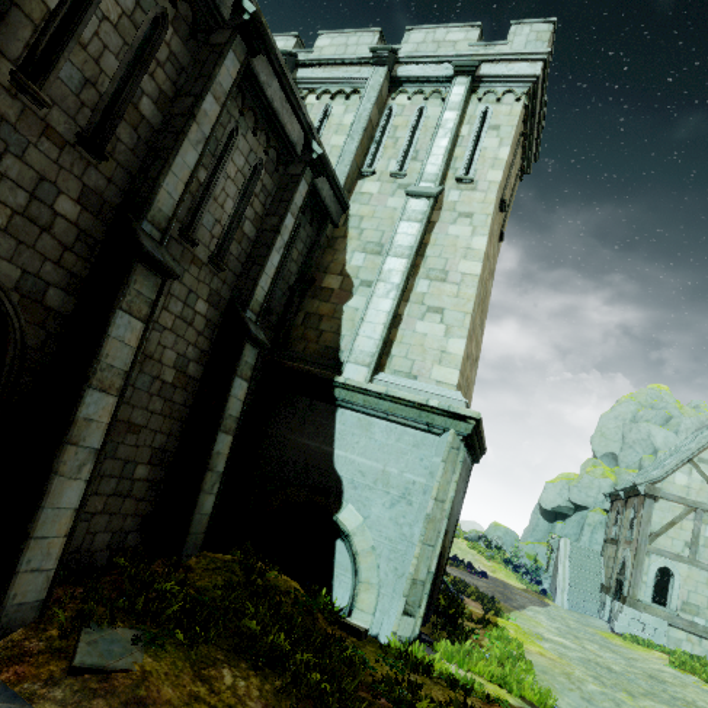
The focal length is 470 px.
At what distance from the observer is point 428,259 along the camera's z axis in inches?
479

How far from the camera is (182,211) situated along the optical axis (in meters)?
8.17

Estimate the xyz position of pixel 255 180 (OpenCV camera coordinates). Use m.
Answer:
(-2.12, -3.69, 9.87)

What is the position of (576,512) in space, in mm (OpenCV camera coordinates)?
(18704, 13362, 39789)

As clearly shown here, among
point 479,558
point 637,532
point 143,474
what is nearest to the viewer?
point 143,474

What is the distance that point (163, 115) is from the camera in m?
7.38

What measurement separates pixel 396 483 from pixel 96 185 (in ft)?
25.5

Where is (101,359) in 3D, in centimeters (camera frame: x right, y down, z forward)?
(-344, 8, 621)

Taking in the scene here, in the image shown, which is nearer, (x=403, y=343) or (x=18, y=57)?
(x=18, y=57)

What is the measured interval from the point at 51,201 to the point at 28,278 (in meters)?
1.06

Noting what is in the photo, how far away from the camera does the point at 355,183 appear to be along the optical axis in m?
13.9

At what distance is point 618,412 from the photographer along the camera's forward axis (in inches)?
1743

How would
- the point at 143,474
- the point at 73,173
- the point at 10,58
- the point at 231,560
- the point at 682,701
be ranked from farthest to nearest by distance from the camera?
the point at 682,701 → the point at 231,560 → the point at 143,474 → the point at 73,173 → the point at 10,58

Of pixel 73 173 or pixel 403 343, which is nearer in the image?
pixel 73 173

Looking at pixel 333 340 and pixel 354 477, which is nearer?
pixel 354 477

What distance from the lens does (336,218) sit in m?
13.2

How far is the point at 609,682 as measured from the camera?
1217 cm

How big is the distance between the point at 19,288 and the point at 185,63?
15.0 feet

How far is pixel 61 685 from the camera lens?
4.95m

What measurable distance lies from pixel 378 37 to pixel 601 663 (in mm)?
20758

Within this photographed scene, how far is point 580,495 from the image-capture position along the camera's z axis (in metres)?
39.3

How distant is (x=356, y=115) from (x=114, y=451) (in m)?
11.6

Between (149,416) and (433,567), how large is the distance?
6.27m
